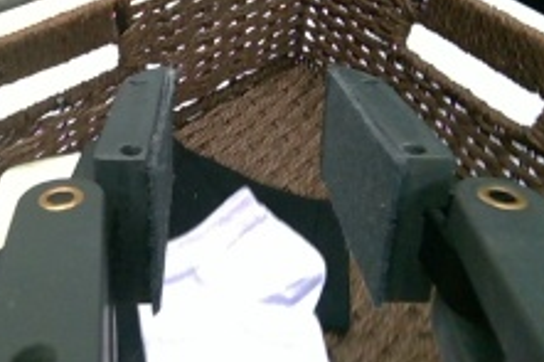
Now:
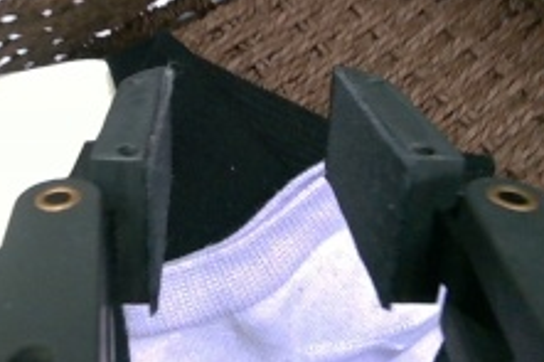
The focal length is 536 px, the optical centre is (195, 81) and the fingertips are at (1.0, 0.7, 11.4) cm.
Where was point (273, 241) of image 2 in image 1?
[218, 229]
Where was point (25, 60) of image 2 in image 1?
[75, 149]
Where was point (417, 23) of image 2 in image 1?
[313, 131]
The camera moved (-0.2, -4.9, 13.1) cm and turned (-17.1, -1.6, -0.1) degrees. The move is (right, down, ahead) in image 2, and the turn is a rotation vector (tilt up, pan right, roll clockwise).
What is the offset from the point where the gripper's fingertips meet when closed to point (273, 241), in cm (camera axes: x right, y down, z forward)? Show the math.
Same point in image 1: (218, 229)
Lens distortion: small
Without the rotation = (218, 229) rotated by (17.1, 1.6, 0.1) degrees = (232, 66)
Disparity in y = 66 − 241 = -175 px
Pixels from centre = 66 − 81 = -15 px
Depth = (focal length × move down − pixels from centre × move ahead) / disparity = (536 × (-4.9) − (-15) × 13.1) / (-175) = (-2626.4 − (-196.5)) / (-175) = -2429.9 / (-175) = 13.9 cm
Right of the camera = (x − centre x) × depth / focal length = (273 − 195) × 13.9 / 536 = 2.0 cm
Down from the camera = (y − centre y) × depth / focal length = (241 − 81) × 13.9 / 536 = 4.1 cm
From the fingertips = (right, down, depth) − fingertips = (2.0, 4.1, 13.9) − (1.0, 0.7, 11.4) = (1.0, 3.4, 2.5) cm
Is that point where the fingertips would close? no
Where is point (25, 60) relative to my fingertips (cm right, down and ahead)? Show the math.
Same point in image 1: (75, 149)
Lens distortion: small
Without the rotation = (75, 149) rotated by (17.1, 1.6, 0.1) degrees = (90, -12)
Disparity in y = -12 − 60 = -72 px
Pixels from centre = -12 − 81 = -93 px
Depth = (focal length × move down − pixels from centre × move ahead) / disparity = (536 × (-4.9) − (-93) × 13.1) / (-72) = (-2626.4 − (-1218.3)) / (-72) = -1408.1 / (-72) = 19.6 cm
Right of the camera = (x − centre x) × depth / focal length = (25 − 195) × 19.6 / 536 = -6.2 cm
Down from the camera = (y − centre y) × depth / focal length = (60 − 81) × 19.6 / 536 = -0.8 cm
From the fingertips = (right, down, depth) − fingertips = (-6.2, -0.8, 19.6) − (1.0, 0.7, 11.4) = (-7.2, -1.5, 8.2) cm
Is that point where the fingertips would close? no
